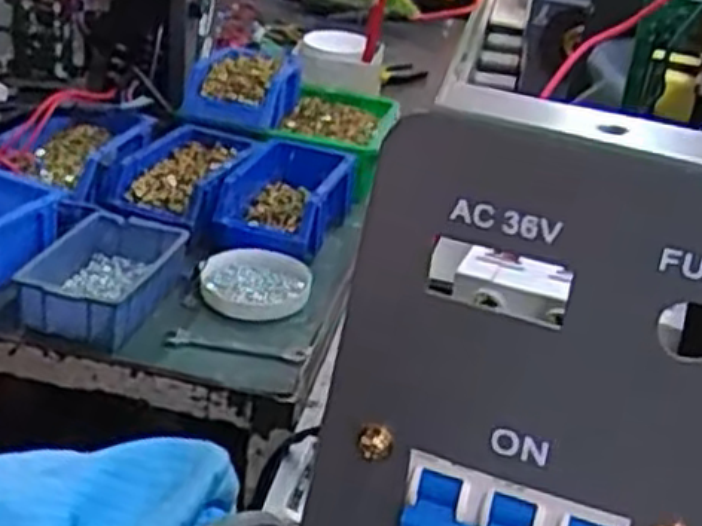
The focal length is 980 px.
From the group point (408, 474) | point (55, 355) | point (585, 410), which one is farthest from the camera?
point (55, 355)

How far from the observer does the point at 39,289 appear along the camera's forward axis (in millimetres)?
824

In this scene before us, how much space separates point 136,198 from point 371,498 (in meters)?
0.82

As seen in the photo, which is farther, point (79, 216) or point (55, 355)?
point (79, 216)

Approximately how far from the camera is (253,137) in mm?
1123

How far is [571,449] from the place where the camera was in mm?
225

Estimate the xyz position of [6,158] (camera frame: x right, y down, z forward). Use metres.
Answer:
(-0.350, -0.107, 0.998)

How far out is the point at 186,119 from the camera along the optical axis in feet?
3.73

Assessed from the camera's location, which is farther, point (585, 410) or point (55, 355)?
point (55, 355)

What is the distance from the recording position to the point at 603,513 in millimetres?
229

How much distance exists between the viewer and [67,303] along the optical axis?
826 mm

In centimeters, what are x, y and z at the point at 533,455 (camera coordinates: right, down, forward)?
(4.2, 4.4, 22.9)

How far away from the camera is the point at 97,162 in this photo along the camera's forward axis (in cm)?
101.2

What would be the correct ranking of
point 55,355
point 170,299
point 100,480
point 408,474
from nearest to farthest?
point 408,474 → point 100,480 → point 55,355 → point 170,299

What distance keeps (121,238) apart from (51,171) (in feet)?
0.50

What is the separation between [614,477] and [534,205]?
0.217ft

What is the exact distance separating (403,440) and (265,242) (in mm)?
766

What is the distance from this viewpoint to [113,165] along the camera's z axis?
1039 mm

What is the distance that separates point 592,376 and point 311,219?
0.80 m

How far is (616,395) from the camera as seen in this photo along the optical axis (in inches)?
8.54

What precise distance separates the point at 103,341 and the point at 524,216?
0.68 m

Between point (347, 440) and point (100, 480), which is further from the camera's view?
point (100, 480)

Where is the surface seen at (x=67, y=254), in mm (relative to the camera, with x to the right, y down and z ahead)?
(-274, -8, 957)
